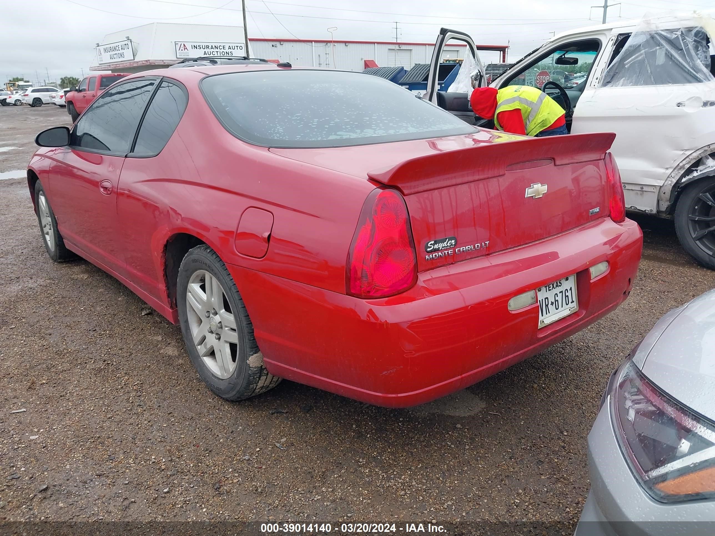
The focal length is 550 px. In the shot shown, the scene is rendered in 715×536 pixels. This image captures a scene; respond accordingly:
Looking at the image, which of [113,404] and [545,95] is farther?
[545,95]

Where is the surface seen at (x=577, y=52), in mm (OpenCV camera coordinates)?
(2245, -2197, 5578)

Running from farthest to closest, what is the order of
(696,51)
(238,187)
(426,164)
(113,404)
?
1. (696,51)
2. (113,404)
3. (238,187)
4. (426,164)

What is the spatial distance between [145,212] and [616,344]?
2.66 m

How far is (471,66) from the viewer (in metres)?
7.22

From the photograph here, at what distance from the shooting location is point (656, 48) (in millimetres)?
4469

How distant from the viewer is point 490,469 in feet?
7.02

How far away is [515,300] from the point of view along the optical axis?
6.53 feet

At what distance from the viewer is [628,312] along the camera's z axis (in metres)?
3.53

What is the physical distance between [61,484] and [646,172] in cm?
444

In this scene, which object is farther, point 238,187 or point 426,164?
point 238,187

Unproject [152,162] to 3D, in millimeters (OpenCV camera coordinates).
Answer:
(-1032, -528, 2748)

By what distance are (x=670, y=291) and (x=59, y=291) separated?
14.4 ft

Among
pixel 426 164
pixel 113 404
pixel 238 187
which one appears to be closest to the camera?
pixel 426 164

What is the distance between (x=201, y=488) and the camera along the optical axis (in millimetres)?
2066

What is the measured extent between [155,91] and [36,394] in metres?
1.70

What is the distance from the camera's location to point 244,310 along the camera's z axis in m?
2.27

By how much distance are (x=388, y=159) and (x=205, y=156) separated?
852mm

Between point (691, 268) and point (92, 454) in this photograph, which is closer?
point (92, 454)

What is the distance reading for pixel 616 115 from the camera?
14.9ft

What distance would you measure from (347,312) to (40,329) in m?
2.51

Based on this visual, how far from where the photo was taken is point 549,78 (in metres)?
6.38

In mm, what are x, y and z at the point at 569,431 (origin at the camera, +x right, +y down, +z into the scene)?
(915, 705, 2359)
